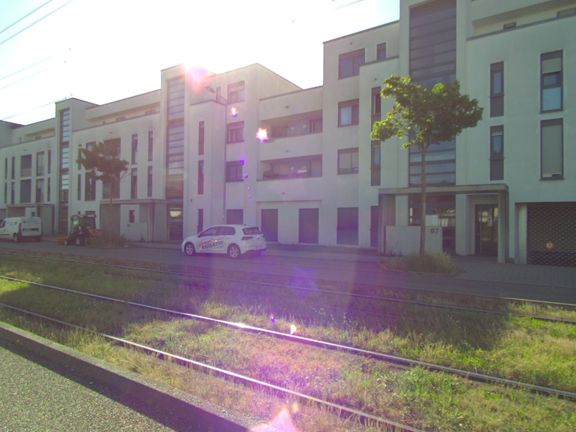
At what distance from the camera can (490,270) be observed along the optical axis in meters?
13.2

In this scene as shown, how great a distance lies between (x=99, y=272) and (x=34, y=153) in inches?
1519

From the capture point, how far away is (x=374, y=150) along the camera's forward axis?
72.7 feet

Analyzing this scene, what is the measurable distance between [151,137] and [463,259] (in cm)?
2455

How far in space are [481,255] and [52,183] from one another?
38.4 meters

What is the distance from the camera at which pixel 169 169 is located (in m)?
31.0

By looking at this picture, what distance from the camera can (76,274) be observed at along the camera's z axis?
32.7 ft

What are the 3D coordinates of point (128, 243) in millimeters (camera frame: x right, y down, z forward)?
(-9571, 1604, 23263)

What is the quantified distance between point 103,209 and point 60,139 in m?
14.8

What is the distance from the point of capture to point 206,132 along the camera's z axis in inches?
1116

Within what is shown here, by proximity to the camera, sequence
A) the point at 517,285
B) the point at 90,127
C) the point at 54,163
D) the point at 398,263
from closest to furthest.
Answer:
1. the point at 517,285
2. the point at 398,263
3. the point at 90,127
4. the point at 54,163

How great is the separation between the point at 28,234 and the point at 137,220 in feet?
25.9

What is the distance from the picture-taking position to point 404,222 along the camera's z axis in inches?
824

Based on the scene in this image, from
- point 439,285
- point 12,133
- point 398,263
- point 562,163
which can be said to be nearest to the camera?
point 439,285

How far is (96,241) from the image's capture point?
75.5 feet

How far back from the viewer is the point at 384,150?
2163 centimetres

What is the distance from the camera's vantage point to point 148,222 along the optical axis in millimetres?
32735

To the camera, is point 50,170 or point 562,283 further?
point 50,170

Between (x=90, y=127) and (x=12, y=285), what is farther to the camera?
(x=90, y=127)

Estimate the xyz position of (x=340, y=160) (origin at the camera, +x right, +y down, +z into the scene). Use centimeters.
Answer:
(312, -325, 2458)

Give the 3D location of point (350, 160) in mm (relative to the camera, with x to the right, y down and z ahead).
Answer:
(3677, -3234, 24293)

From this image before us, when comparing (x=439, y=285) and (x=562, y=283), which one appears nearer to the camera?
(x=439, y=285)

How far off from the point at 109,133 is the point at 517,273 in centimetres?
3220
